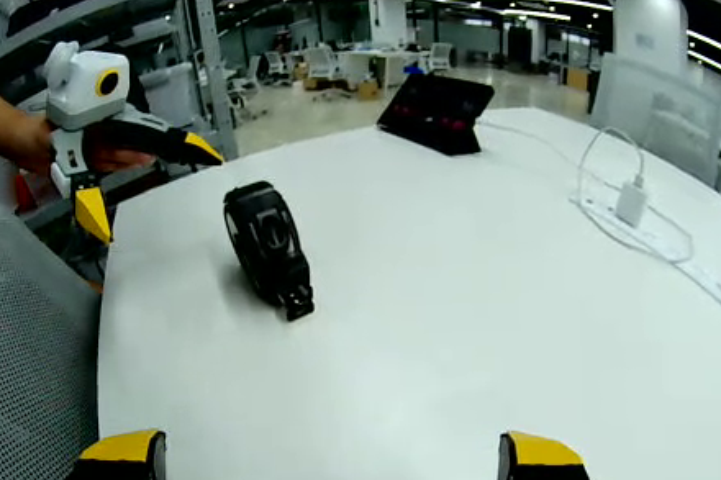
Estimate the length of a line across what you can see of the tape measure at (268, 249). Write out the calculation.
Real size ≈ 11.2 cm
Endpoints: (247, 185), (292, 320)
Size in pixels = √((292 - 247)² + (320 - 185)²) = 142 px
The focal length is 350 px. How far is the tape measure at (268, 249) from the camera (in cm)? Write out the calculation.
Distance = focal length × real size / size in pixels = 350 × 11.2 / 142 = 27.6 cm
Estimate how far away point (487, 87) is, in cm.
48.6
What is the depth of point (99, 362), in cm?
23.2
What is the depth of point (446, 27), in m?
4.526
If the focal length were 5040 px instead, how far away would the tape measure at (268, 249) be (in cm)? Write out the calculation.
Distance = focal length × real size / size in pixels = 5040 × 11.2 / 142 = 397.5 cm
